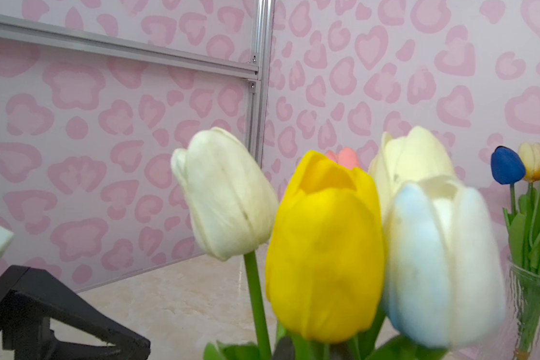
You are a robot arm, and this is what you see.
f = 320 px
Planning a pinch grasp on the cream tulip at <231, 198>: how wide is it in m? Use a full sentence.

Width-wise, the cream tulip at <231, 198> comes in at 0.026m.

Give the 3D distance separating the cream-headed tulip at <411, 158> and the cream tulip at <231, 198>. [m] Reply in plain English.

Straight-line distance, the cream-headed tulip at <411, 158> to the cream tulip at <231, 198>: 0.064m.

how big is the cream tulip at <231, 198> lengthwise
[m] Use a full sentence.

Measured end to end, the cream tulip at <231, 198> is approximately 0.040m.

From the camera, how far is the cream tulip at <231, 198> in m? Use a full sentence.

In camera coordinates, the cream tulip at <231, 198> has a depth of 0.103m.

